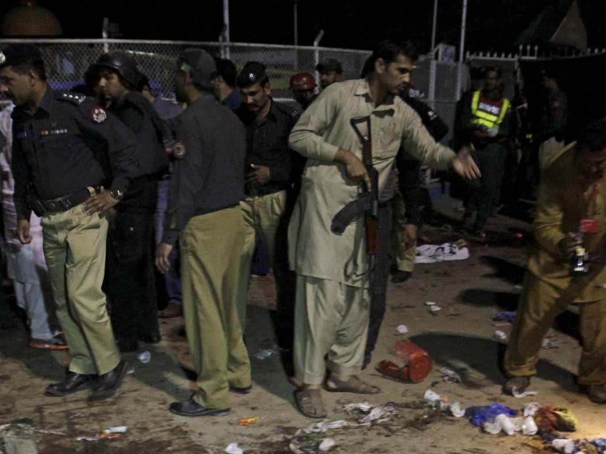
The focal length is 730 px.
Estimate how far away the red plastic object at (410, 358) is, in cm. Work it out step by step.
Endpoints: (413, 342), (383, 375)
True size ~ 30.5 cm
Apparent size = sqrt((413 - 383)**2 + (375 - 342)**2) = 45 px
Depth = focal length * true size / apparent size = 730 * 30.5 / 45 = 494.8 cm
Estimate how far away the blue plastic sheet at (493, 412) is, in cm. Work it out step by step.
Endpoints: (468, 418), (517, 410)
True size ~ 29.9 cm
Apparent size = sqrt((517 - 468)**2 + (418 - 410)**2) = 50 px
Depth = focal length * true size / apparent size = 730 * 29.9 / 50 = 436.5 cm
